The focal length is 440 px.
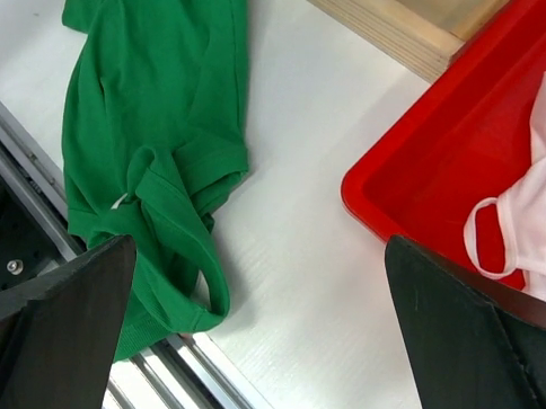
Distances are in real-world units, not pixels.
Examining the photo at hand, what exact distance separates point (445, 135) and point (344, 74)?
0.356 feet

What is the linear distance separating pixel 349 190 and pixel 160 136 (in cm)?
20.4

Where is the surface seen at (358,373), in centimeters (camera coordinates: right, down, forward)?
(6.3, 12.6, 33.4)

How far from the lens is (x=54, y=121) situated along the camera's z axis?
453mm

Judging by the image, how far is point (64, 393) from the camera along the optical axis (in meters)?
0.099

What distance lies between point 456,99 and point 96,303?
29.1 cm

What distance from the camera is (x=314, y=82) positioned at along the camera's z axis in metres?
0.411

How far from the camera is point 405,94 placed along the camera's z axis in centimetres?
39.1

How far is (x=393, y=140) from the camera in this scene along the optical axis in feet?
0.977

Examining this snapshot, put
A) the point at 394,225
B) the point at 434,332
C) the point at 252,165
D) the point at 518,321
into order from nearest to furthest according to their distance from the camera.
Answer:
1. the point at 518,321
2. the point at 434,332
3. the point at 394,225
4. the point at 252,165

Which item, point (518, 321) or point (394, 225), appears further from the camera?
point (394, 225)

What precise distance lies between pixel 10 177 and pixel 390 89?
1.245 ft

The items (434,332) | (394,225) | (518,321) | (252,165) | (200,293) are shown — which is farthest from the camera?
(252,165)

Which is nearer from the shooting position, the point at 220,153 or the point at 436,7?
the point at 220,153

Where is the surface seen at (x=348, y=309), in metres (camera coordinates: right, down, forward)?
(0.058, 0.082, 0.349)

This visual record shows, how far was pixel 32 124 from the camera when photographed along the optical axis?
457mm

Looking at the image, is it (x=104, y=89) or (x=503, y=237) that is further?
(x=104, y=89)

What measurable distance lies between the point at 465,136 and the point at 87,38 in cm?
36.9

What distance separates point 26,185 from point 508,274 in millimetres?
445

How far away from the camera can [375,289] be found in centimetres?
34.9

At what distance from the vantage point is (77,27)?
47.6cm

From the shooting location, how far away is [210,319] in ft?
1.063

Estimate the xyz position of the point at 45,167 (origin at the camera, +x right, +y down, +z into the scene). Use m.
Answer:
(-0.233, -0.038, 0.445)
